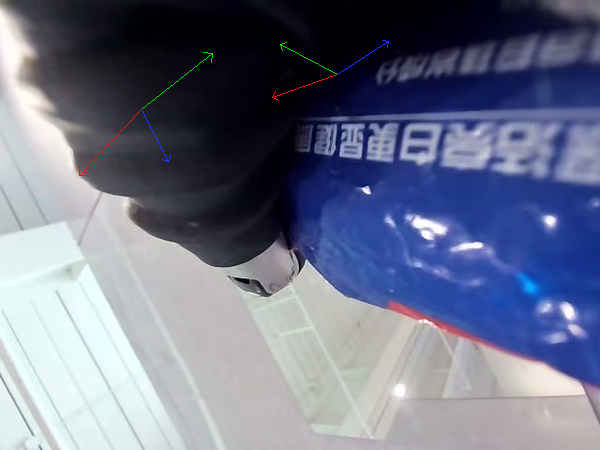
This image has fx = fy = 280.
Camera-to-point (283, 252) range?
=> The z-distance from the camera to point (283, 252) is 90 millimetres.
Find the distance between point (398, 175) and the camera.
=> The camera sees point (398, 175) at a depth of 59 millimetres.
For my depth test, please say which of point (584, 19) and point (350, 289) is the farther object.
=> Ranking point (584, 19) and point (350, 289) by depth, the farther comes out as point (350, 289).
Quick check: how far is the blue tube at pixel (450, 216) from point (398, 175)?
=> The blue tube at pixel (450, 216) and point (398, 175) sit about 13 millimetres from each other.
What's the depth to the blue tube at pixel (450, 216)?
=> From the lens, the blue tube at pixel (450, 216) is about 53 millimetres away.
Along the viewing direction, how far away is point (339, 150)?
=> Point (339, 150) has a depth from the camera of 67 millimetres.
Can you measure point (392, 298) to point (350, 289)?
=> As the crow flies, point (392, 298) to point (350, 289) is 14 millimetres.
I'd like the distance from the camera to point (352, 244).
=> From the viewpoint of this photo, point (352, 244) is 70 millimetres away.
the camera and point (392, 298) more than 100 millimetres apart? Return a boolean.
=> false
